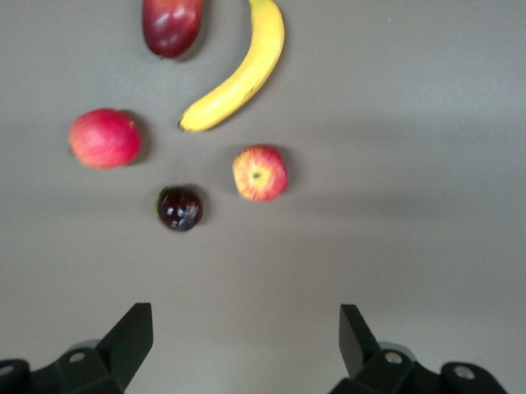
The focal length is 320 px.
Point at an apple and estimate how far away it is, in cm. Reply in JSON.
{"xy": [258, 168], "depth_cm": 37.1}
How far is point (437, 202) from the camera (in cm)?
43.8
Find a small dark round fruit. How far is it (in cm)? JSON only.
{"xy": [179, 207], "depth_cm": 40.5}
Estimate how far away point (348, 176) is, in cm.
43.5
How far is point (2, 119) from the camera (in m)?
0.43
